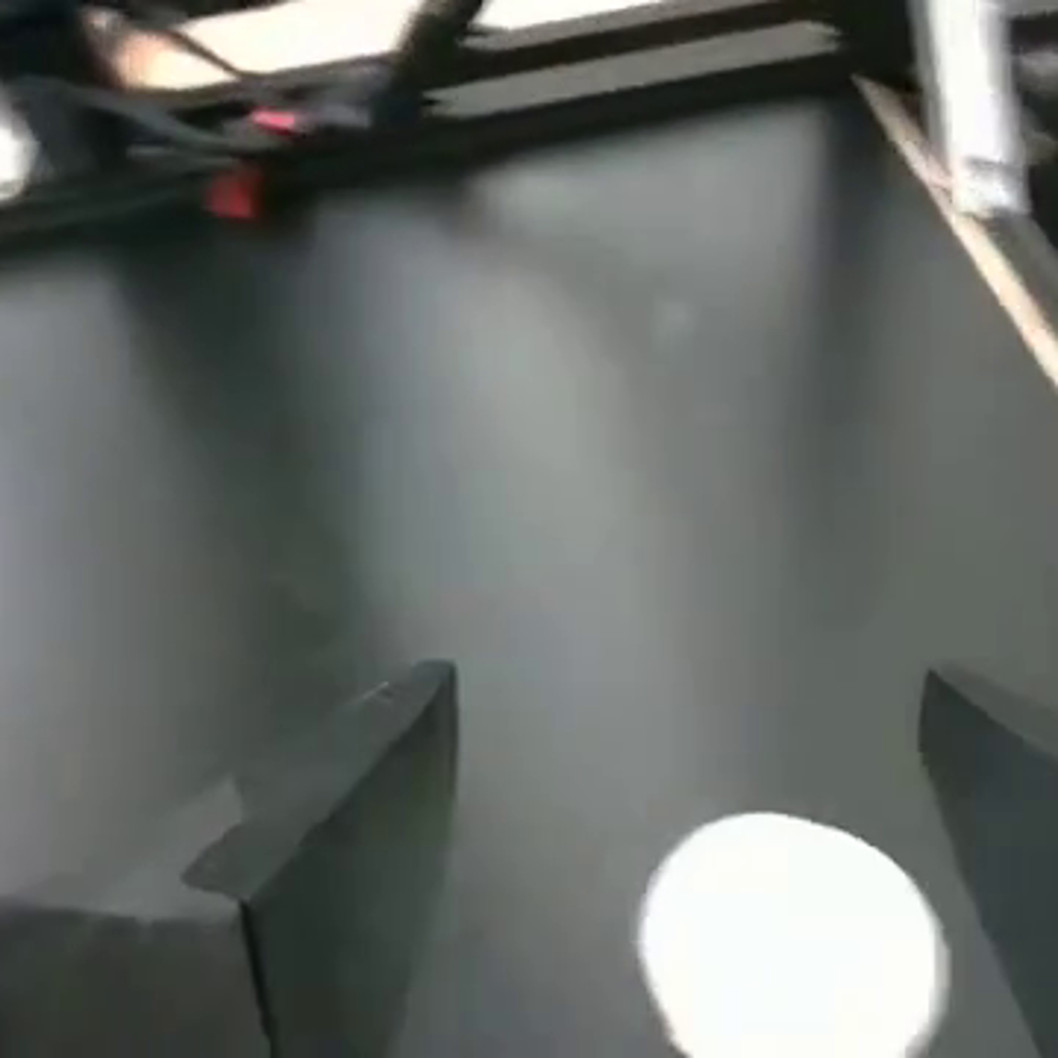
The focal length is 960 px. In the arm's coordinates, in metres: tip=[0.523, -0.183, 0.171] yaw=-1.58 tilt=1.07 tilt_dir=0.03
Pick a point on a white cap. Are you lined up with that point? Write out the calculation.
White cap: at (792, 944)
Spot straight below the gripper: (698, 935)
Error right in the image ≈ 0.016 m
Error up in the image ≈ -0.003 m
Image right, in the arm's axes = (cos(yaw), sin(yaw)) = (cos(-1.58), sin(-1.58)) = (-0.009, -1.000)
Image up, in the arm's axes = (-sin(yaw), cos(yaw)) = (1.000, -0.009)
Move = error right × image right + error up × image up = 0.016 × (-0.009, -1.000) + (-0.003) × (1.000, -0.009) = (-0.003, -0.016) m
Target = tip + move = (0.523, -0.183) + (-0.003, -0.016) = (0.520, -0.199) m
Length of the move = √((-0.003)² + (-0.016)²) = 0.016 m
Lined up (within 0.02 m)? 0.016 < 0.02, so yes
